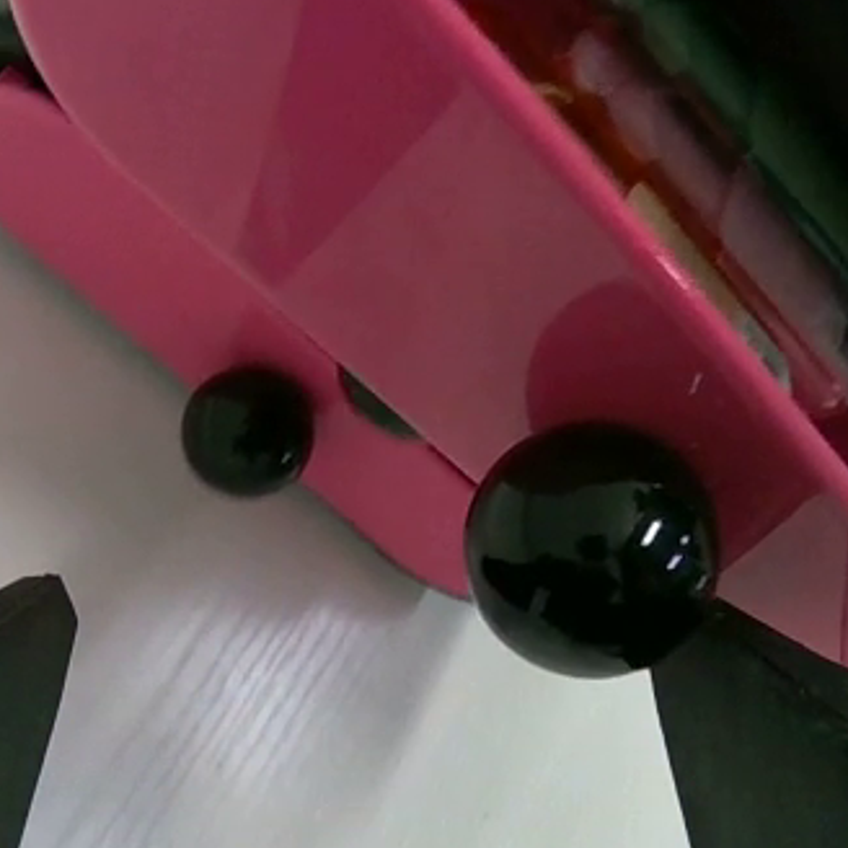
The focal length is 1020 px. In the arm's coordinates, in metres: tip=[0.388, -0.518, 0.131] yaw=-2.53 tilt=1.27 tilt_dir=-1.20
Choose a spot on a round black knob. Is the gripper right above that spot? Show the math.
Round black knob: pixel (588, 526)
Spot straight below the gripper: (349, 603)
Gap right in the picture ≈ -0.006 m (as if seen from straight overhead; perspective puts the point's pixel right of the landing spot)
Gap up in the picture ≈ 0.000 m
Picture right, in the arm's axes = (cos(yaw), sin(yaw)) = (cos(-2.53), sin(-2.53)) = (-0.819, -0.574)
Picture up, in the arm's axes = (-sin(yaw), cos(yaw)) = (0.574, -0.819)
Move = gap right * picture right + gap up * picture up = -0.006 * (-0.819, -0.574) + 0.000 * (0.574, -0.819) = (0.005, 0.003) m
Goal = tip + move = (0.388, -0.518) + (0.005, 0.003) = (0.393, -0.515) m
Length of the move = sqrt(0.005^2 + 0.003^2) = 0.006 m
Lined up (within 0.02 m)? 0.006 < 0.02, so yes
